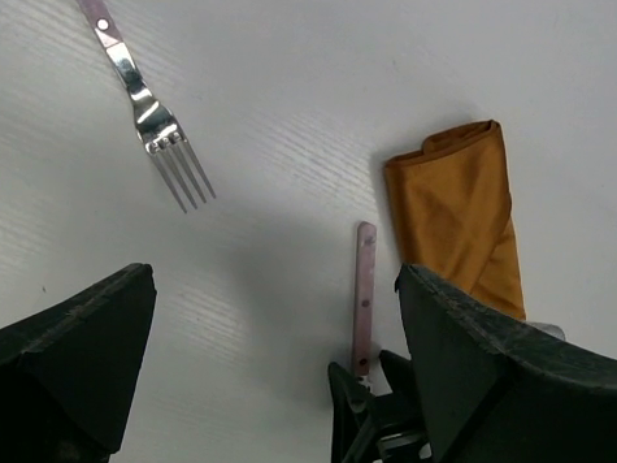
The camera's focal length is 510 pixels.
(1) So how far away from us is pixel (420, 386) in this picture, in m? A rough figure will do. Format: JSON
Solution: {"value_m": 0.13}
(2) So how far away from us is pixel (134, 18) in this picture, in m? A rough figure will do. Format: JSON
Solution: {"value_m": 0.28}
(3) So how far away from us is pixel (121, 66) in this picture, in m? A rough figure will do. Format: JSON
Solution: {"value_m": 0.28}
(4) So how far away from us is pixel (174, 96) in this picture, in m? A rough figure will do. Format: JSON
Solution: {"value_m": 0.30}
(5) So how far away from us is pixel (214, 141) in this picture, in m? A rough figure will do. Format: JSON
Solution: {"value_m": 0.31}
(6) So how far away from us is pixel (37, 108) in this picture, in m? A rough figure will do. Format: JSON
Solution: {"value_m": 0.27}
